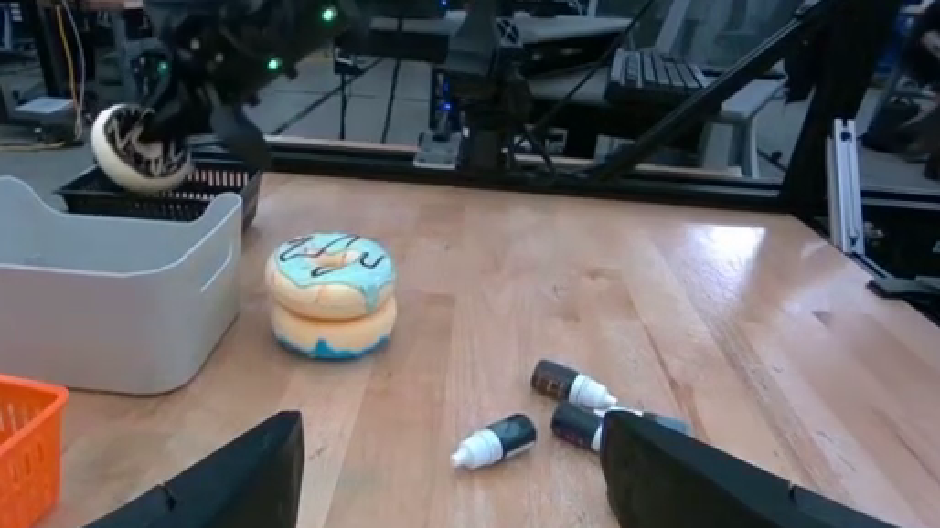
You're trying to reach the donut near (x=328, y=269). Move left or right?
I'm going with left.
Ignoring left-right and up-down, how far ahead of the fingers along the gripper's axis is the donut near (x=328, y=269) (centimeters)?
25.6 cm in the pointing direction.
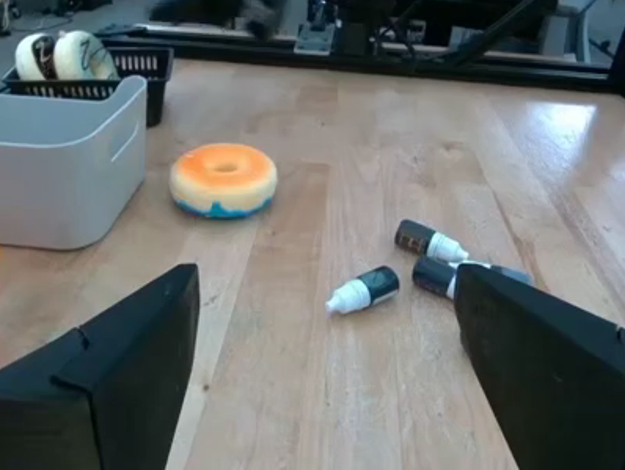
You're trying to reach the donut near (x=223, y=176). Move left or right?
I'm going with left.
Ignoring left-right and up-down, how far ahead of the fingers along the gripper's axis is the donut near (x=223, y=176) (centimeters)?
25.9 cm in the pointing direction.
